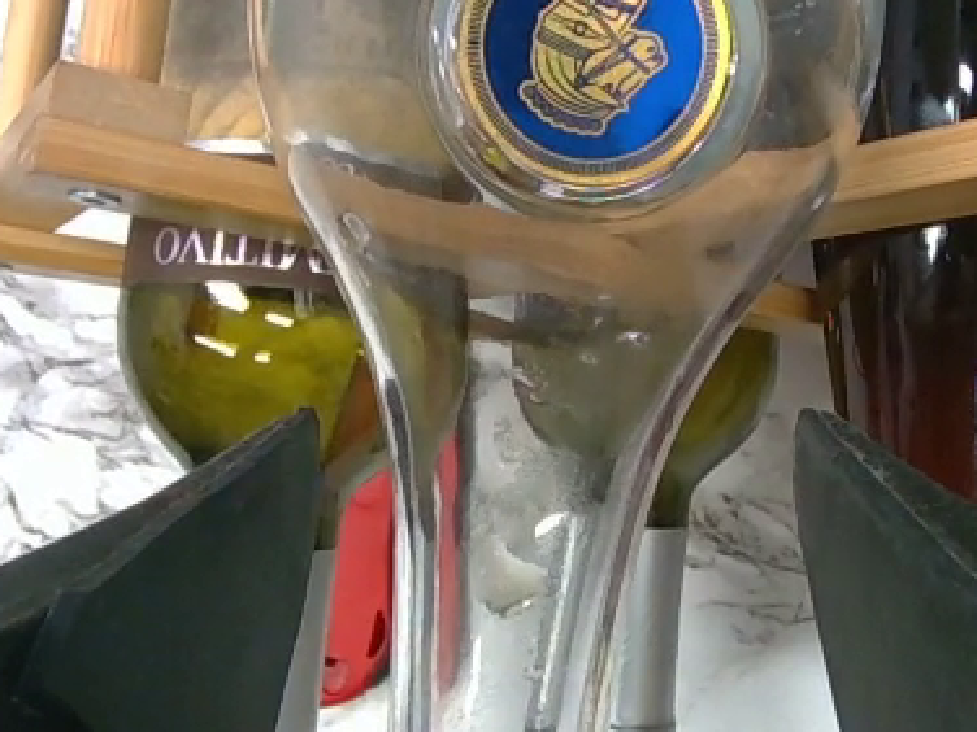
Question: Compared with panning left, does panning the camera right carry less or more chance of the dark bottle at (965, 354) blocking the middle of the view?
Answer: More

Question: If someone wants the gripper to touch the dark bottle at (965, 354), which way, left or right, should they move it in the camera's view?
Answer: Right

